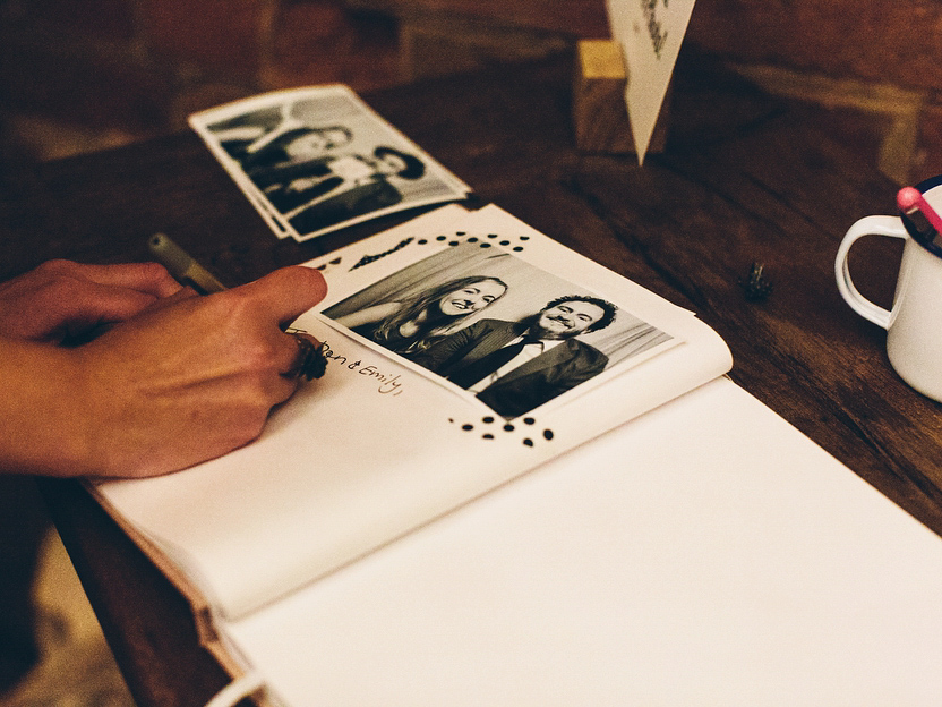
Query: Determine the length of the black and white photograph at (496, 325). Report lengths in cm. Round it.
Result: 14
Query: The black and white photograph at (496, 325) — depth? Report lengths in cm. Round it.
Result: 44
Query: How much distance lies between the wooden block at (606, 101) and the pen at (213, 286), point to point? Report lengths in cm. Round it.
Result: 25
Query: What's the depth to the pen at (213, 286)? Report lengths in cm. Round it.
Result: 47
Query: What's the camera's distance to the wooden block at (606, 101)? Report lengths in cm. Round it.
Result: 59
